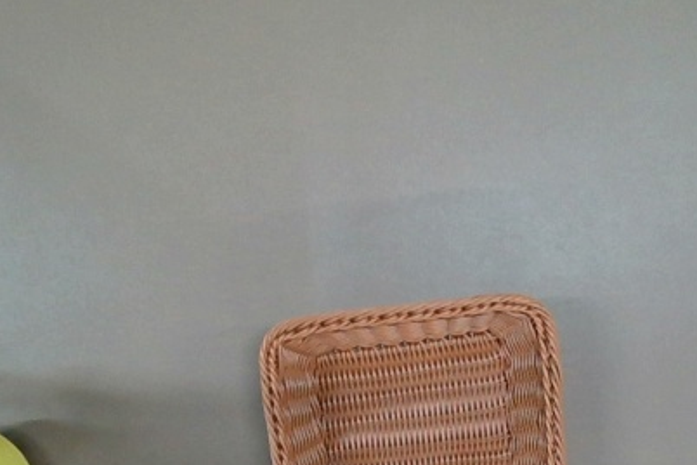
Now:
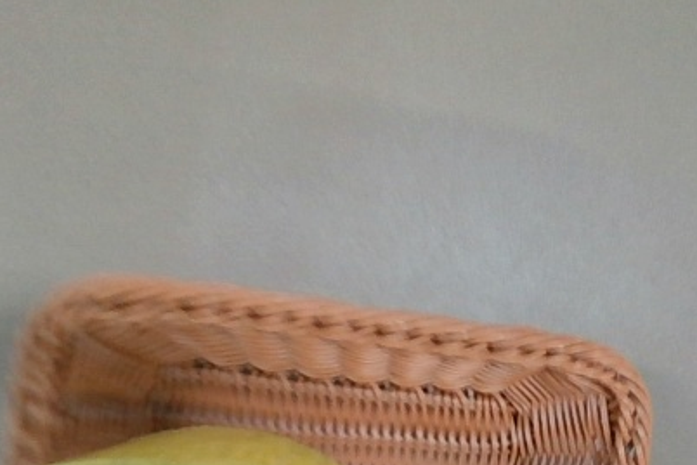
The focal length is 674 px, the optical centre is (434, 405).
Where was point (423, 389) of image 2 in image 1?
[446, 337]
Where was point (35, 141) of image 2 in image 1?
[238, 265]
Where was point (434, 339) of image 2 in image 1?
[436, 311]
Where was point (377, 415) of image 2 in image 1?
[425, 357]
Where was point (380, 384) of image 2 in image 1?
[423, 340]
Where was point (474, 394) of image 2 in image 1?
[473, 334]
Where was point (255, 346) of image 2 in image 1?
[358, 336]
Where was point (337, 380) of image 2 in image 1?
[402, 344]
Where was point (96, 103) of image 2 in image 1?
[260, 240]
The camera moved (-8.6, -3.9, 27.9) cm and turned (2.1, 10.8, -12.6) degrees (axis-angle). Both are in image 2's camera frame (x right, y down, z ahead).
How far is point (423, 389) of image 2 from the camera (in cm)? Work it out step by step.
Same point in image 1: (446, 337)
Lens distortion: small
Without the rotation = (446, 337) rotated by (-2.1, -10.8, 12.6) degrees = (331, 351)
Disparity in x = 331 - 423 = -92 px
Pixels from centre = 331 - 434 = -103 px
Depth = (focal length × move right - pixels from centre × move ahead) / disparity = (674 × (-8.6) - (-103) × 27.9) / (-92) = (-5796.4 - (-2873.7)) / (-92) = -2922.7 / (-92) = 31.8 cm
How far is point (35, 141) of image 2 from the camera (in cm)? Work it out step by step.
Same point in image 1: (238, 265)
Lens distortion: small
Without the rotation = (238, 265) rotated by (-2.1, -10.8, 12.6) degrees = (130, 225)
Disparity in x = 130 - 35 = 95 px
Pixels from centre = 130 - 434 = -304 px
Depth = (focal length × move right - pixels from centre × move ahead) / disparity = (674 × (-8.6) - (-304) × 27.9) / 95 = (-5796.4 - (-8481.6)) / 95 = 2685.2 / 95 = 28.3 cm
